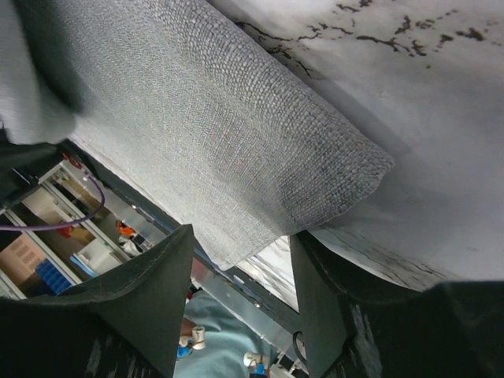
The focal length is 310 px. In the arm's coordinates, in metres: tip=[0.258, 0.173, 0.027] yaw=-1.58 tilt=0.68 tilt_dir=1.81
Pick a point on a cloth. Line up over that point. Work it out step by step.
Cloth: pixel (247, 157)
Where the gripper would land: (260, 208)
Error right in the image ≈ -0.006 m
Error up in the image ≈ 0.037 m
Image right, in the arm's axes = (cos(yaw), sin(yaw)) = (cos(-1.58), sin(-1.58)) = (-0.009, -1.000)
Image up, in the arm's axes = (-sin(yaw), cos(yaw)) = (1.000, -0.009)
Move = error right × image right + error up × image up = -0.006 × (-0.009, -1.000) + 0.037 × (1.000, -0.009) = (0.037, 0.006) m
New position = tip + move = (0.258, 0.173) + (0.037, 0.006) = (0.295, 0.179) m
Distance to move = √(0.037² + 0.006²) = 0.037 m
Lined up before moving (within 0.02 m)? 0.037 ≥ 0.02, so no
